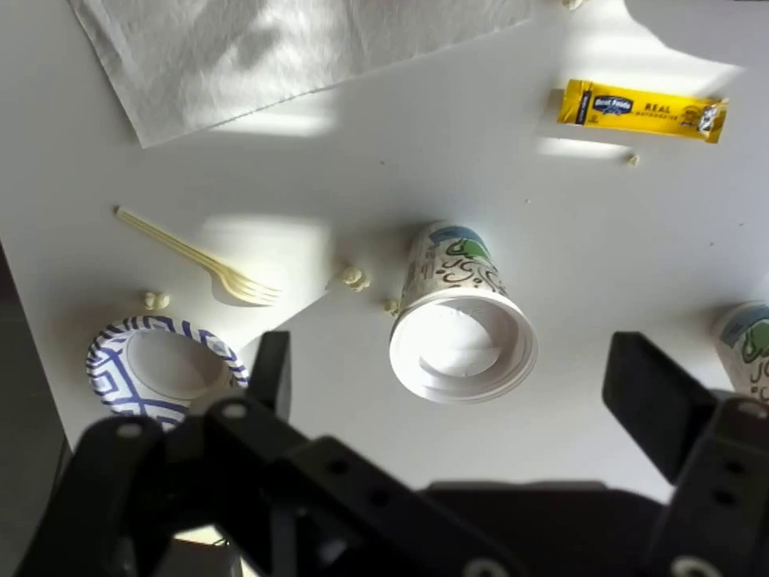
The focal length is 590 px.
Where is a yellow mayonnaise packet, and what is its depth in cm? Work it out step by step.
Location: (644, 110)
Opposite edges: (560, 100), (723, 121)
Size in pixels = √((723 − 560)² + (121 − 100)²) = 164 px
Real size ≈ 10.8 cm
Distance from the camera = focal length × real size / size in pixels = 590 × 10.8 / 164 = 38.9 cm
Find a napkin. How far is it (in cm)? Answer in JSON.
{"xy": [251, 73], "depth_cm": 40.6}
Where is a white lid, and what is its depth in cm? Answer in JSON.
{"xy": [460, 345], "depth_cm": 39.0}
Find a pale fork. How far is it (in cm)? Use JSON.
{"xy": [239, 284], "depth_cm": 49.9}
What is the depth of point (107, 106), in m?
0.430
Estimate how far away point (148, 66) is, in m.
0.411
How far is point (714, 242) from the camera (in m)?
0.450
